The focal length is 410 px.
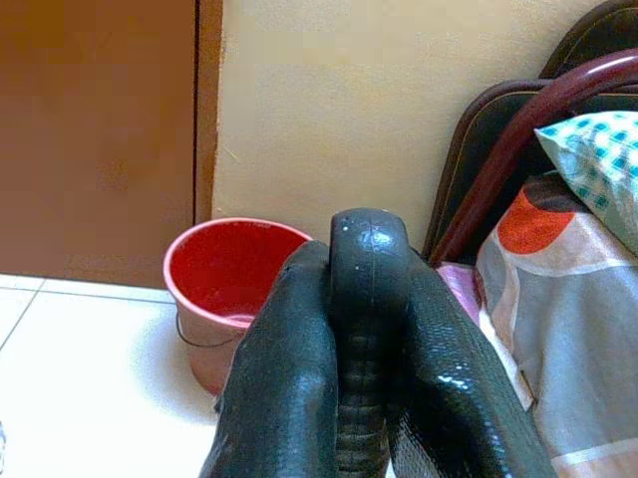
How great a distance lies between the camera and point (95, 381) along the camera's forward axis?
0.787m

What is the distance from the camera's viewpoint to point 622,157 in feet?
1.599

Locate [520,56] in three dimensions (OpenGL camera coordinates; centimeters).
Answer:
(32.4, 28.5, -65.1)

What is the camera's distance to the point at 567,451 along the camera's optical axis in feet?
1.529

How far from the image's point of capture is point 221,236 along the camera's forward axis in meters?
0.801

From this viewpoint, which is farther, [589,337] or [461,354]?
[589,337]

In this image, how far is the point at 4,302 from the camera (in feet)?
2.879

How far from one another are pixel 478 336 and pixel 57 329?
1.000 meters

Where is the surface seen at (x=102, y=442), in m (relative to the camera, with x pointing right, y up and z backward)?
(-0.387, -0.373, -0.711)

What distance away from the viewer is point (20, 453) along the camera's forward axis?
678 mm

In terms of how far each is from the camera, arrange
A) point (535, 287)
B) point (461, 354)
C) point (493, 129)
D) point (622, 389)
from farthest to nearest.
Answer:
point (493, 129)
point (535, 287)
point (622, 389)
point (461, 354)

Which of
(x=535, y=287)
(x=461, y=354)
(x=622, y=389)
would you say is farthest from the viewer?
(x=535, y=287)

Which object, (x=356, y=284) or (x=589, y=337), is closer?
(x=356, y=284)

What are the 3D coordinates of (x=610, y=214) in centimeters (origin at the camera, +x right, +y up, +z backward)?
(35.7, 2.2, -49.5)

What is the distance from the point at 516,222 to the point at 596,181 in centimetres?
12.6

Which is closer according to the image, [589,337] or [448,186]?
[589,337]

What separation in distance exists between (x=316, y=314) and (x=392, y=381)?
1.9 centimetres

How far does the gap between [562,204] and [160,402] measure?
776 mm

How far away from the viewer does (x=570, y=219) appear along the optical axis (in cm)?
53.6

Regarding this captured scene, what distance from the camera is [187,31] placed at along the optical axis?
2.037ft

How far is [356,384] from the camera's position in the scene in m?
0.070

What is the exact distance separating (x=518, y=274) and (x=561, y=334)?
0.369 ft

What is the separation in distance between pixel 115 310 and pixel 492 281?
795 mm
